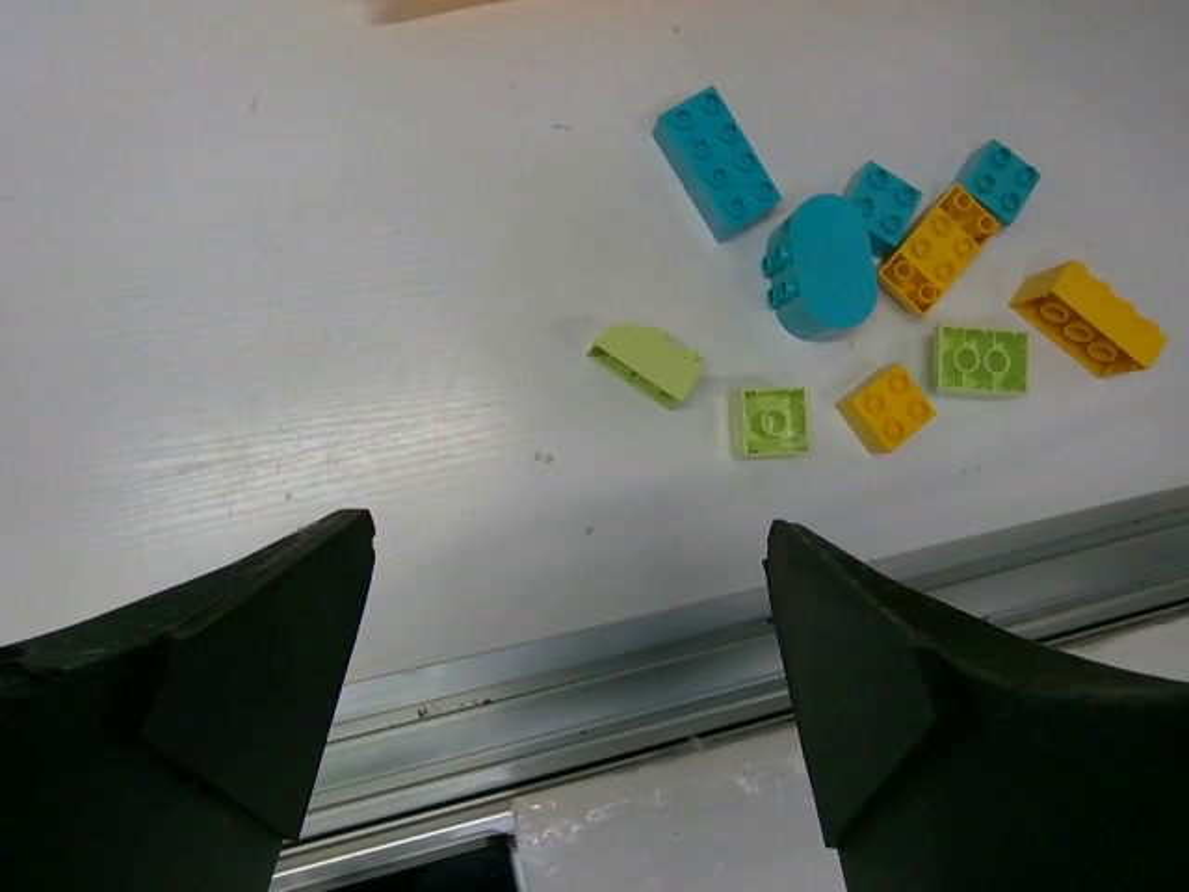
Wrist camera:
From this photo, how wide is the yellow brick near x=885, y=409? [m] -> 0.036
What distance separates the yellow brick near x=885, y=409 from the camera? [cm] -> 34.7
